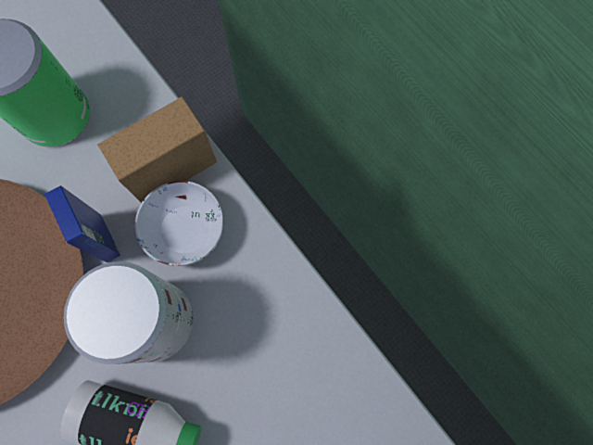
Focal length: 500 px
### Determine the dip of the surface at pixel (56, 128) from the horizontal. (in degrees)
~90°

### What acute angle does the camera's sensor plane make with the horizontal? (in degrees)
~15°

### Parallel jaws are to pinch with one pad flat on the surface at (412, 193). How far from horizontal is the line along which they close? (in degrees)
~0°

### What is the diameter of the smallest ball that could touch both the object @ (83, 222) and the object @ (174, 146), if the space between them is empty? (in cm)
~4 cm

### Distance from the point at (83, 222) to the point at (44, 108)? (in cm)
~12 cm

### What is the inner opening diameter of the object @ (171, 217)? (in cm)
~8 cm

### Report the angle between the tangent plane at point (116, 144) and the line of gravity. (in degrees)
~90°

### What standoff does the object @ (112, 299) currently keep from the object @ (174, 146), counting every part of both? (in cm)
~8 cm

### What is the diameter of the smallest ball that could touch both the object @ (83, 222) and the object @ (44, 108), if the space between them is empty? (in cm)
~8 cm

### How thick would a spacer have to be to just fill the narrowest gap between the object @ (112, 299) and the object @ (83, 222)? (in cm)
~4 cm

